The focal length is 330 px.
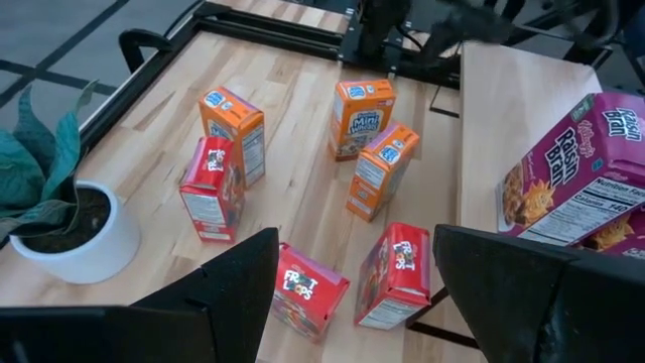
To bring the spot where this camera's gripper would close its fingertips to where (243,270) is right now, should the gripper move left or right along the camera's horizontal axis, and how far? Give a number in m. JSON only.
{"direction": "left", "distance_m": 0.029}

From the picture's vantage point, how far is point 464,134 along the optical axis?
0.384 meters

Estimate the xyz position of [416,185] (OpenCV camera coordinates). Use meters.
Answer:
(0.144, 0.001, 0.514)

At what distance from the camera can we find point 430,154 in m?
0.555

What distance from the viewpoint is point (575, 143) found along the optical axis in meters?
0.244

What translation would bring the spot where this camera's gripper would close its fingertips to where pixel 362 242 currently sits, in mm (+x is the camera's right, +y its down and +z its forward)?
(40, 61, 340)

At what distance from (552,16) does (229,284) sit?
66.1 centimetres

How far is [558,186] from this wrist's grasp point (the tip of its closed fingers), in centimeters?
21.6

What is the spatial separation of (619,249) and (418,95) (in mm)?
458

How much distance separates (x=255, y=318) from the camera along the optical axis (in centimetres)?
8.4

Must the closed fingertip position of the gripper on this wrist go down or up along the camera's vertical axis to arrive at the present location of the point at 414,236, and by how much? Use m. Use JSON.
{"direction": "down", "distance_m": 0.032}

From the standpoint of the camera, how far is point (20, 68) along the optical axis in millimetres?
1756

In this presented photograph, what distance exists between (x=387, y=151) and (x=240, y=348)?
1.072 feet

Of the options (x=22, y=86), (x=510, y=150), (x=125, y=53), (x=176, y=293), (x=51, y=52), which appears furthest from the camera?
(x=51, y=52)

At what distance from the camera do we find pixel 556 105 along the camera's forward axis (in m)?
0.429

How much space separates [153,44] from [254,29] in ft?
0.656

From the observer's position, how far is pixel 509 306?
2.73 inches

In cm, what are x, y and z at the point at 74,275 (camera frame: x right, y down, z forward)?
(-27.3, 9.9, 35.1)

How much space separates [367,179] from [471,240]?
0.322m

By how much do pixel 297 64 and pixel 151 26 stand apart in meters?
1.983

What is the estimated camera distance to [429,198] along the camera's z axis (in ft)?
1.651

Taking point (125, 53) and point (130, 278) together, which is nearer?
point (130, 278)

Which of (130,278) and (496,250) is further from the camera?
(130,278)

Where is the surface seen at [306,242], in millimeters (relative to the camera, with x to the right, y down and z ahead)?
(-25, 78, 440)

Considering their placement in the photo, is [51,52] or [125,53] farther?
[51,52]

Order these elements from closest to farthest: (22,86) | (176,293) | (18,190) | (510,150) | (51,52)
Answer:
1. (176,293)
2. (18,190)
3. (510,150)
4. (22,86)
5. (51,52)

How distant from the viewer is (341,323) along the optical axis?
385mm
